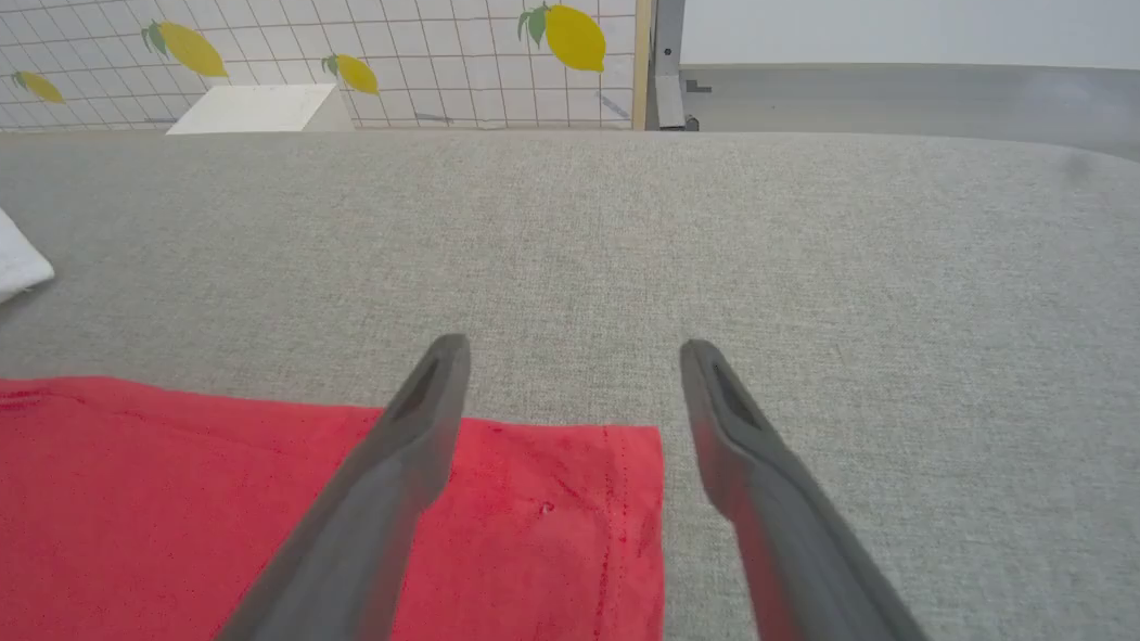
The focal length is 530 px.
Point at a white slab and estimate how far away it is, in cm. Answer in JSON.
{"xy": [240, 107], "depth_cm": 79.6}
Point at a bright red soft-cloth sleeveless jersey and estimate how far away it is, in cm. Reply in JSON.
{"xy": [86, 503], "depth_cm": 16.5}
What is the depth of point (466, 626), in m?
0.137
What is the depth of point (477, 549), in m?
0.149
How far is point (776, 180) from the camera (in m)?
0.261
